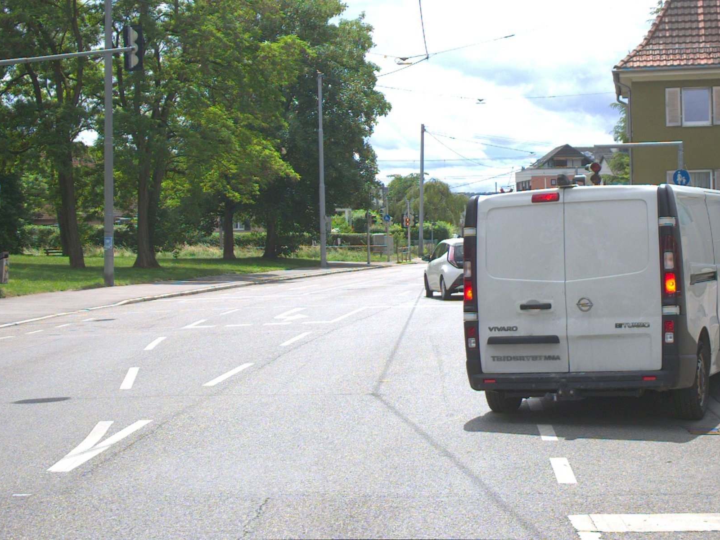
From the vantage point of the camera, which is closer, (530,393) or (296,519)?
(296,519)

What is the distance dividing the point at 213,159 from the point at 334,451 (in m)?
59.1

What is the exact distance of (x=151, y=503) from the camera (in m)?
8.95

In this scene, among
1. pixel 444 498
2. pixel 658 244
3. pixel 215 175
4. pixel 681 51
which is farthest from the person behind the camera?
pixel 215 175

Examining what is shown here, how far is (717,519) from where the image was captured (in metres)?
8.46

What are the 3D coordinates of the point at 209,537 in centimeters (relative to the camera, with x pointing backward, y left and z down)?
(-811, 79, 140)

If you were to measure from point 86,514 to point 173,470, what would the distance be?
5.24 feet

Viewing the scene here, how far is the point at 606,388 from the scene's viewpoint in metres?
12.0

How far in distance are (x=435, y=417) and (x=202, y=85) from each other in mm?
50951

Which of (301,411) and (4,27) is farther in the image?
(4,27)

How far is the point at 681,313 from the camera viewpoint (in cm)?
1192

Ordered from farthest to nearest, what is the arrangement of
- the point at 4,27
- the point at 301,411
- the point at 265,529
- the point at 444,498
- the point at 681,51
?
the point at 4,27, the point at 681,51, the point at 301,411, the point at 444,498, the point at 265,529

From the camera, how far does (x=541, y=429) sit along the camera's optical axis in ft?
40.3

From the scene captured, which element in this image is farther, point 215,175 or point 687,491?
point 215,175

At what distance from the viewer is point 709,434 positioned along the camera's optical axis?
1214 centimetres

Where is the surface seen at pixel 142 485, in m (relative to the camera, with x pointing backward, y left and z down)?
(-9.64, 1.36, 1.34)

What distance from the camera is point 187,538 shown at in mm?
8097

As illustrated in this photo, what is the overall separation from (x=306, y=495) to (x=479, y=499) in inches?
41.1

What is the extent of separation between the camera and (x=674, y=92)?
51.3 m

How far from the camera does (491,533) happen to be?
8.30 metres

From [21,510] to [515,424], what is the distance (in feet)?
16.5

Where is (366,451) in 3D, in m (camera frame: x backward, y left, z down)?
(-11.02, -0.04, 1.28)

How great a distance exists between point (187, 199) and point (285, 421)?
59.8 m
